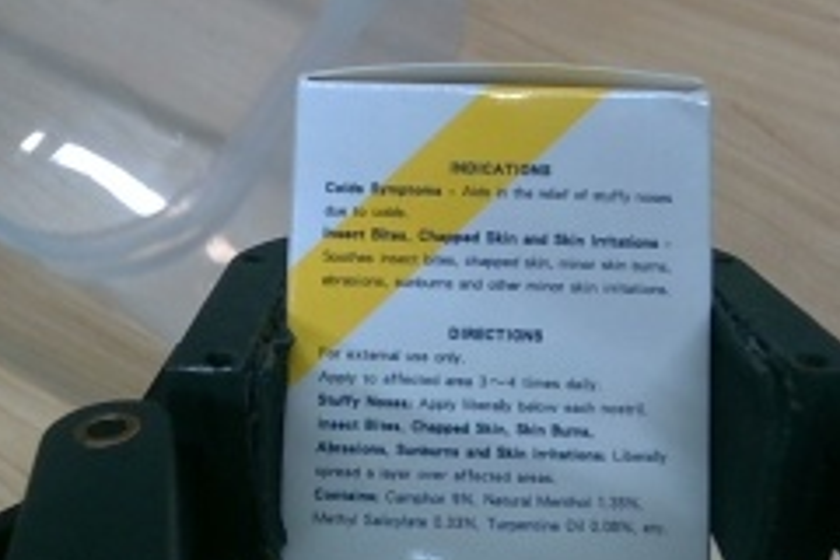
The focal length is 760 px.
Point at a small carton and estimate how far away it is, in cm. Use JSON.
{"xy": [502, 232], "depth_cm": 8.4}
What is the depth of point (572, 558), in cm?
8.0
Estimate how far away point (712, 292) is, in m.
0.086
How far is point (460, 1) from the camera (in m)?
0.284
